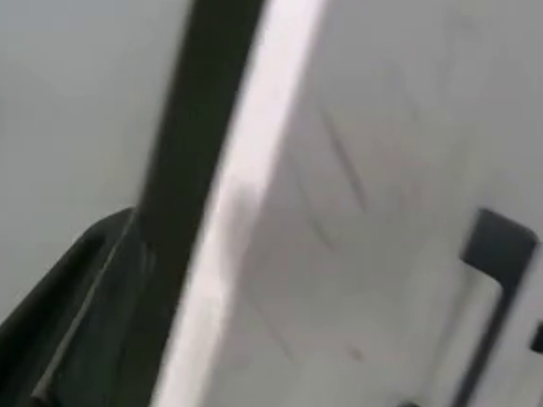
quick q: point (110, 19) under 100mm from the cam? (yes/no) no
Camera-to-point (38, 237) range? about 184mm
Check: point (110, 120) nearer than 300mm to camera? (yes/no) yes
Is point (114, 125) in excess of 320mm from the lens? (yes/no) no
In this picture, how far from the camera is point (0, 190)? about 173mm
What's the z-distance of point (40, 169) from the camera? about 178mm
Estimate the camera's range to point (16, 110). about 170mm
